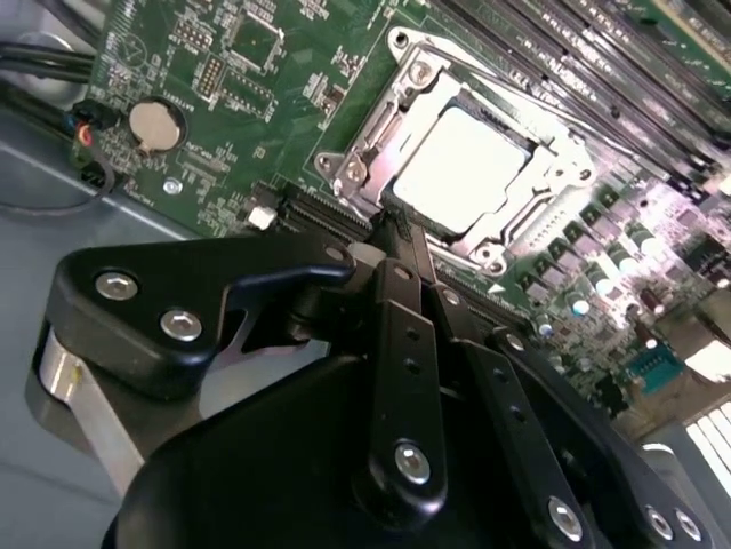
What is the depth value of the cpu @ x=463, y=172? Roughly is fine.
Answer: about 0.18 m
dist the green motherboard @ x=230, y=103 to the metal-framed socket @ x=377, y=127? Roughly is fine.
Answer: about 0.06 m
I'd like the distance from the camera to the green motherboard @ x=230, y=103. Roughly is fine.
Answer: about 0.18 m
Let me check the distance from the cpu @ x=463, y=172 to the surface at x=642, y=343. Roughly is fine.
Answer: about 0.15 m
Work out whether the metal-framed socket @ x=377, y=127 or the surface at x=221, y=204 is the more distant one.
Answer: the surface at x=221, y=204
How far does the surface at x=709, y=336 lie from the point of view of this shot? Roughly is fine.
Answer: about 0.20 m
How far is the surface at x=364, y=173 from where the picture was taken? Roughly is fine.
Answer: about 0.19 m
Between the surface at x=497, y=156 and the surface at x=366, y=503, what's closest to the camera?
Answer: the surface at x=366, y=503
